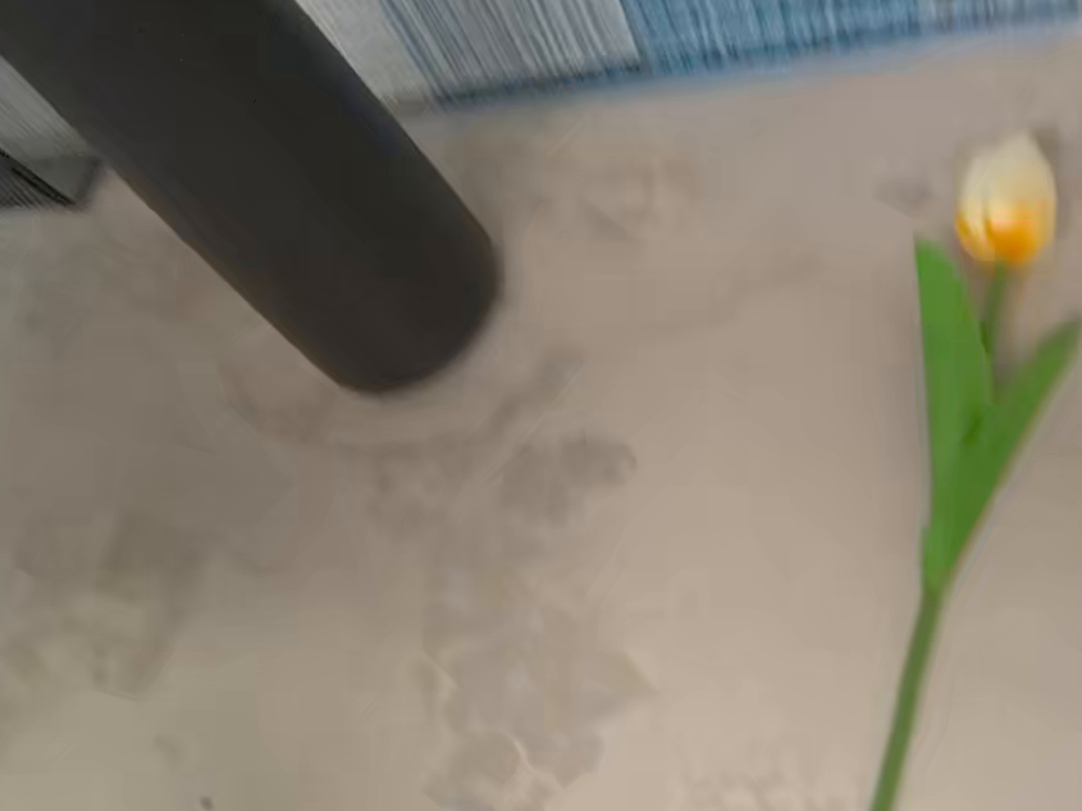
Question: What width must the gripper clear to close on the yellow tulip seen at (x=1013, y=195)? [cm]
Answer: About 3.2 cm

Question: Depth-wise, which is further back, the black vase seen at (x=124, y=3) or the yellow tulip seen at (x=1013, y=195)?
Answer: The yellow tulip

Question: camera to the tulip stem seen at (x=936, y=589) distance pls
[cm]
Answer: About 28.9 cm

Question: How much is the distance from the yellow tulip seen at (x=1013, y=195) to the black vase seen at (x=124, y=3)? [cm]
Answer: About 28.8 cm

